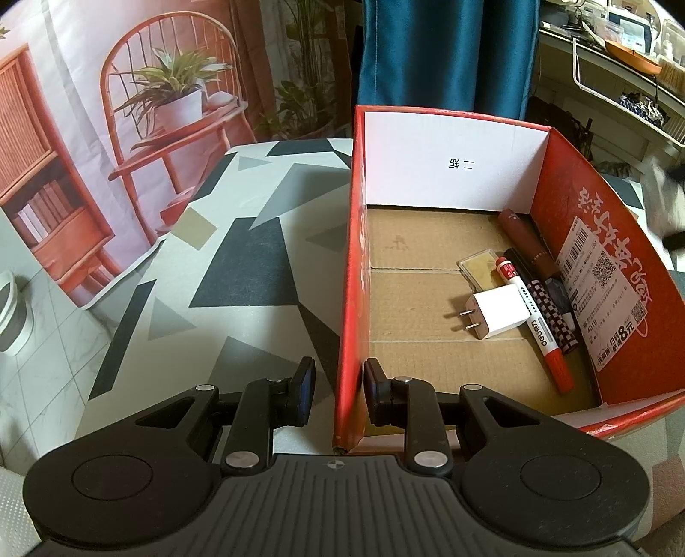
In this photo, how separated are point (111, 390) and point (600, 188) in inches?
19.66

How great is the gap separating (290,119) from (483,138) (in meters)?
0.91

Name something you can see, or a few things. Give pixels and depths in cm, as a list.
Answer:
- red cardboard box [600,240]: 21.3 cm

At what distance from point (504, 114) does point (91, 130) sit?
920 mm

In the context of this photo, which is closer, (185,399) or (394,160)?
(185,399)

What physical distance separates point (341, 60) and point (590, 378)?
1.29 metres

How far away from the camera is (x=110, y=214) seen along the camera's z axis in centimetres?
67.8

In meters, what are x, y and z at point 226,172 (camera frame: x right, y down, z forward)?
(-0.184, -0.194, 0.474)

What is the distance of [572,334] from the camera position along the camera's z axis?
0.23 meters

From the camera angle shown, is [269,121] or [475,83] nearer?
[475,83]

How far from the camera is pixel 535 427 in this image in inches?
2.50

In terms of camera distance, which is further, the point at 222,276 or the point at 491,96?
the point at 491,96

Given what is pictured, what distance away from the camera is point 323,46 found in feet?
3.02

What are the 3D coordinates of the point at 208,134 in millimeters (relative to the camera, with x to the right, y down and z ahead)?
(-389, -463, 807)

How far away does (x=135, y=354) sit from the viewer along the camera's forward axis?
0.886 ft

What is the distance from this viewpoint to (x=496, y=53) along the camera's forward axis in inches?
15.54

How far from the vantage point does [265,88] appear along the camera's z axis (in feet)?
2.89

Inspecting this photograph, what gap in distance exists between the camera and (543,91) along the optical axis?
0.81 meters
